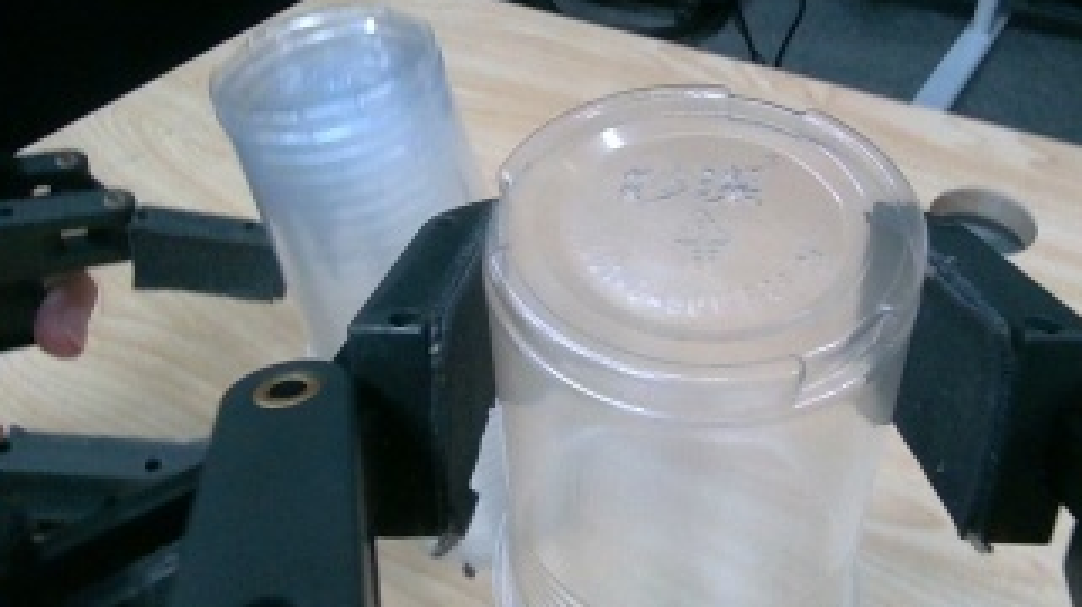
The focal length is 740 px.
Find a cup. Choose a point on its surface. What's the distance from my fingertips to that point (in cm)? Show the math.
Where the fingertips would meet: pixel (670, 267), depth ~ 11.2 cm
Cup: pixel (706, 251), depth ~ 8.1 cm
Forward = object depth - fingertip depth = 8.1 - 11.2 = -3.1 cm
Right of the fingertips ~ 0.2 cm
Down from the fingertips ~ -0.4 cm
Straight-line distance = sqrt(forward**2 + right**2 + down**2) = sqrt((-3.1)**2 + 0.2**2 + (-0.4)**2) = 3.1 cm
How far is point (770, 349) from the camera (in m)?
0.072
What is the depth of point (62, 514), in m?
0.146
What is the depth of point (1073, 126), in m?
1.345
